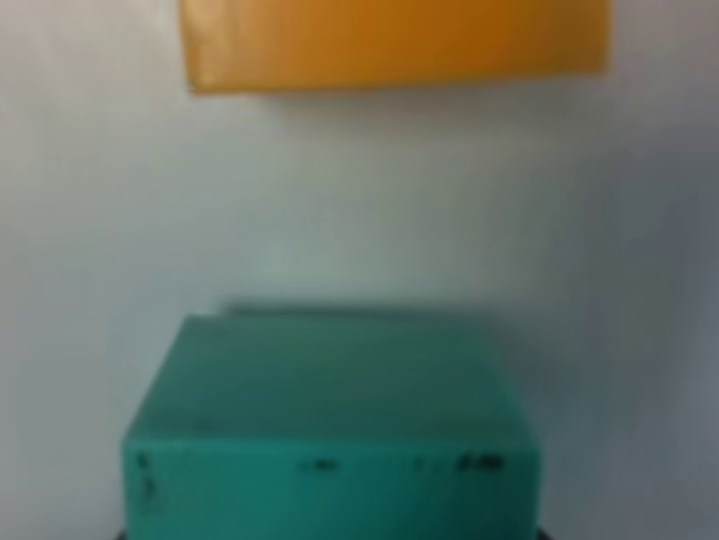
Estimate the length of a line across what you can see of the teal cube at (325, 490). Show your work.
Physical size ≈ 4.5 cm
Edges: (125, 490), (538, 490)
Apparent size = 538 - 125 = 413 px
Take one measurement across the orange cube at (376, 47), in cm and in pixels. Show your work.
Physical size ≈ 4.5 cm
Edges: (182, 47), (610, 47)
Apparent size = 610 - 182 = 428 px
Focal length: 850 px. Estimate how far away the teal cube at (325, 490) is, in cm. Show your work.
Depth = focal length * physical size / apparent size = 850 * 4.5 / 413 = 9.3 cm
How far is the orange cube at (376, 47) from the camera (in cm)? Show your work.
Depth = focal length * physical size / apparent size = 850 * 4.5 / 428 = 8.9 cm
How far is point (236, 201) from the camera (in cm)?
11.9
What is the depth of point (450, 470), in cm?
9.2
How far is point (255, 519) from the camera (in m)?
0.09
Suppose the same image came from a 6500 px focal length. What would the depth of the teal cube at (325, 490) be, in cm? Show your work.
Depth = focal length * physical size / apparent size = 6500 * 4.5 / 413 = 70.8 cm
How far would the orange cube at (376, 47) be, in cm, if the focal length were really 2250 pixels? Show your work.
Depth = focal length * physical size / apparent size = 2250 * 4.5 / 428 = 23.7 cm
